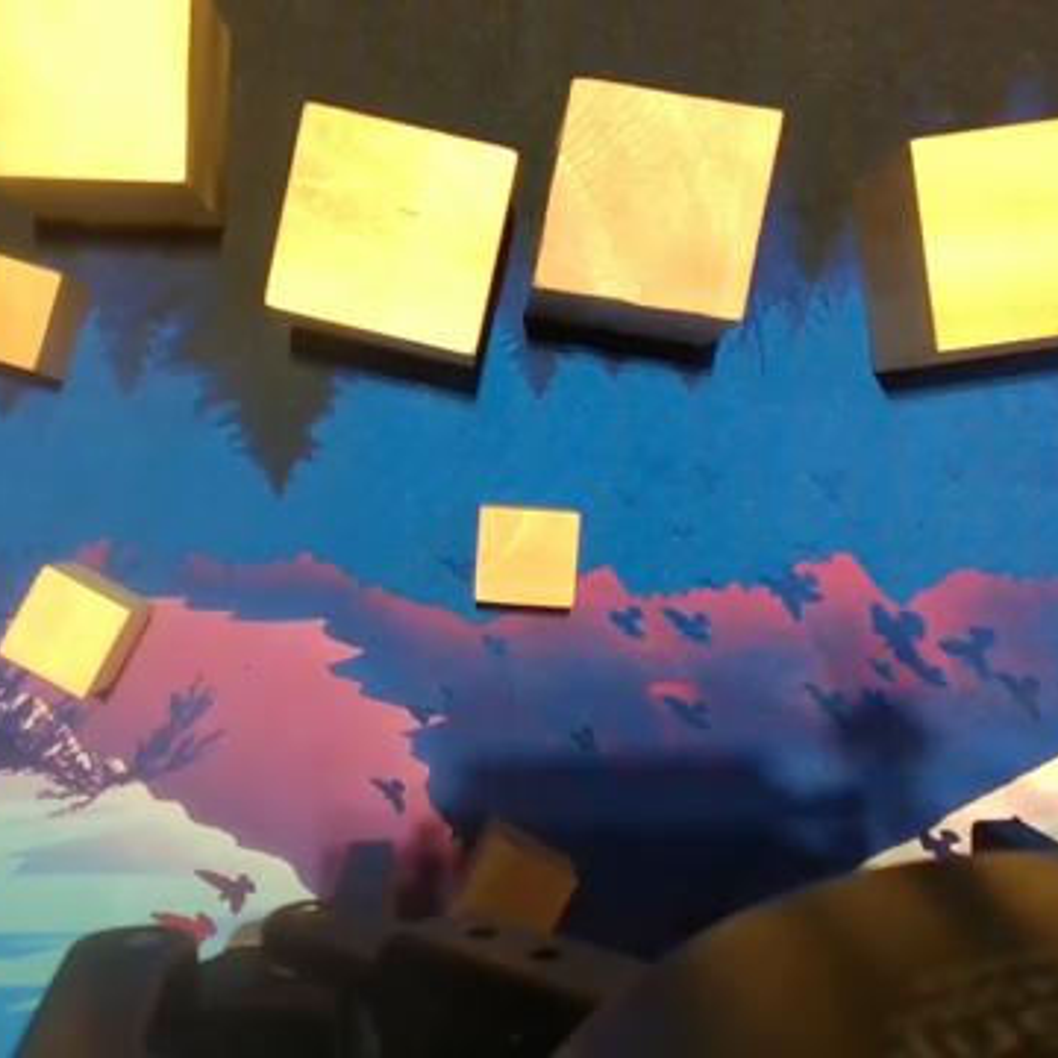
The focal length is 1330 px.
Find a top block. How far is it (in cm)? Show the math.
Pixel: (1000, 210)
Edge pixels: (985, 129), (1016, 350)
Size in the image = sqrt((1016 - 985)^2 + (350 - 129)^2) = 223 px
Real size ≈ 6.1 cm
Depth = focal length * real size / size in the image = 1330 * 6.1 / 223 = 36.4 cm
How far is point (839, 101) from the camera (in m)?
0.421
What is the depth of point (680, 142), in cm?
36.2
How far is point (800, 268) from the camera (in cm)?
42.3
